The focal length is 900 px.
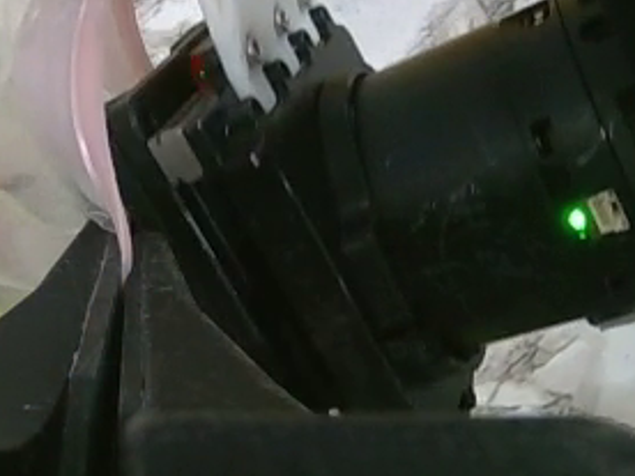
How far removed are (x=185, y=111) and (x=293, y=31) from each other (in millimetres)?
38

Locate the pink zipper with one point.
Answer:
(86, 49)

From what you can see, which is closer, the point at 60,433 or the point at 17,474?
the point at 17,474

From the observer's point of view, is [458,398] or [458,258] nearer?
[458,258]

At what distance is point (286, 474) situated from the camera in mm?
32

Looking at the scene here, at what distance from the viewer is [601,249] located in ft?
0.505

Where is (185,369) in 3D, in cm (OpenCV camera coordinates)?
(-1.3, 1.2, 8.7)

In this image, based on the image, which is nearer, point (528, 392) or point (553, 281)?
point (553, 281)

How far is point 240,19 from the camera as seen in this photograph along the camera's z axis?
159 millimetres

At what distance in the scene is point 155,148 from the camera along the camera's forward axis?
149mm

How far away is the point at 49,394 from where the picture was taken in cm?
7.7

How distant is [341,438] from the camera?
33 mm

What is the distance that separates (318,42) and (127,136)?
0.183 ft

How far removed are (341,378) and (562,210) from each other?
0.154 ft

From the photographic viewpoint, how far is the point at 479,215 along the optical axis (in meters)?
0.154

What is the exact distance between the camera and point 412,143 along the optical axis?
15.7cm

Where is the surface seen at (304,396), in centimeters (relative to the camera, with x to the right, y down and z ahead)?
(-0.3, 2.8, 16.9)

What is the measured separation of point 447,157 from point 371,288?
0.026 metres
